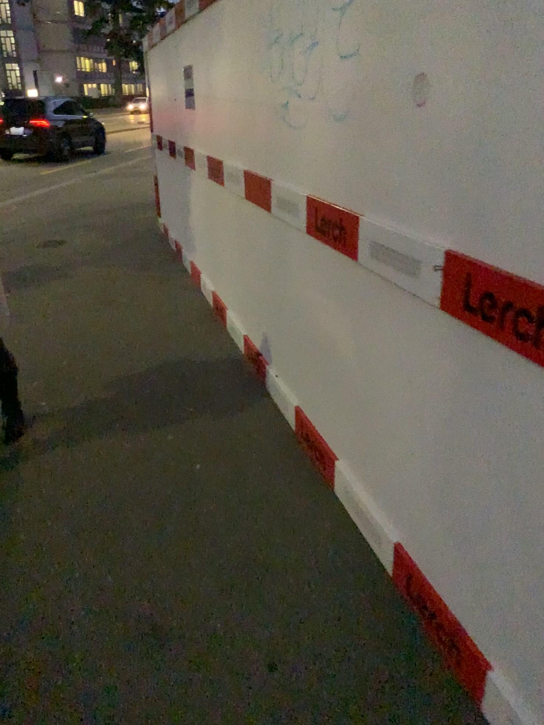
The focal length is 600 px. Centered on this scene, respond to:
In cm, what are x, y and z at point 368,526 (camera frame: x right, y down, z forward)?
(34, 61, 211)

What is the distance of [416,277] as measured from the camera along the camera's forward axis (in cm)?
159

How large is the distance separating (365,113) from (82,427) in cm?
202

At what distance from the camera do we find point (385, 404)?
1.91m

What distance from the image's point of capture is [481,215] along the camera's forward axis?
1289mm

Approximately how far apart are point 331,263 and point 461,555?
3.60 ft

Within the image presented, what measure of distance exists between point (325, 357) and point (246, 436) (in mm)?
697

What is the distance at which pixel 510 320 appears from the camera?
1219mm

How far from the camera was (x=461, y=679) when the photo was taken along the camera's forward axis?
5.19ft

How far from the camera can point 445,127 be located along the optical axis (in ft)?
4.51

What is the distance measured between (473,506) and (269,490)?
44.0 inches

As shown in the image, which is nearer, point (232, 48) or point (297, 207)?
point (297, 207)

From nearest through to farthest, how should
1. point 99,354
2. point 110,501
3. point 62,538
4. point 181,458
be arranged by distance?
point 62,538 < point 110,501 < point 181,458 < point 99,354

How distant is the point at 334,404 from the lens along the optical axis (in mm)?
2355

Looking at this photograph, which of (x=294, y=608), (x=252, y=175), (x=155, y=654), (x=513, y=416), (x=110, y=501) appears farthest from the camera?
(x=252, y=175)

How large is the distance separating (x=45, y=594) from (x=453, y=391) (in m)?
1.45

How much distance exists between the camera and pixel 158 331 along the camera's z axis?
165 inches

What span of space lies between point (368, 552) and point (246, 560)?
0.43 metres

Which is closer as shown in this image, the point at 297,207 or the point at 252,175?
the point at 297,207

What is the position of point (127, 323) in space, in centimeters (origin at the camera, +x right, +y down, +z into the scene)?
(-104, -23, 436)

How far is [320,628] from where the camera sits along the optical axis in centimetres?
182

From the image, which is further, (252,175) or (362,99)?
(252,175)

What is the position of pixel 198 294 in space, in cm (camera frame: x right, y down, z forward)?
(-59, -49, 491)
